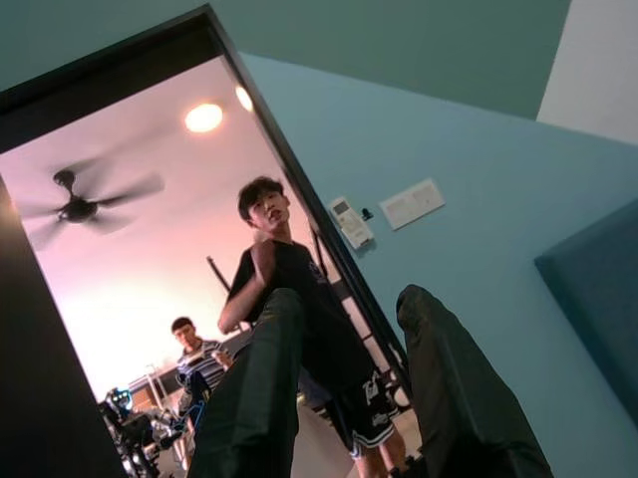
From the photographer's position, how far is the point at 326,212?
105.1cm

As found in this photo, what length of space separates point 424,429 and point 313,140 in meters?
1.03

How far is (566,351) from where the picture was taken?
36.90 inches

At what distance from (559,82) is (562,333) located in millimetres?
648

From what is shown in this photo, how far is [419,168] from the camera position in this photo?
1.05m

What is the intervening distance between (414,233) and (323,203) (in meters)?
0.24

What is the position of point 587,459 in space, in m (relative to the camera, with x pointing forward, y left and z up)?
(0.893, -0.577, -0.479)

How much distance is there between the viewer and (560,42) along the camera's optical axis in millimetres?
1071

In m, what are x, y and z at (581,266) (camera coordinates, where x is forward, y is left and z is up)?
(0.906, -0.575, -0.057)

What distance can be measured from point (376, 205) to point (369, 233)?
0.247 ft

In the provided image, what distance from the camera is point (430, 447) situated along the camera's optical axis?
0.08m

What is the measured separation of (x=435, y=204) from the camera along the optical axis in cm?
102.1

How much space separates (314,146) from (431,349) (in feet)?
3.35

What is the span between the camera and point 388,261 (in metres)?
0.99

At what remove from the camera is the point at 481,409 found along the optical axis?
6.7cm

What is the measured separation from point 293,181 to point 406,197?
11.70 inches

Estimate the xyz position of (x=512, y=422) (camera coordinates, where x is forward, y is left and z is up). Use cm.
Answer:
(6.6, -3.1, -3.0)

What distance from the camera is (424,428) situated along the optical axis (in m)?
0.08
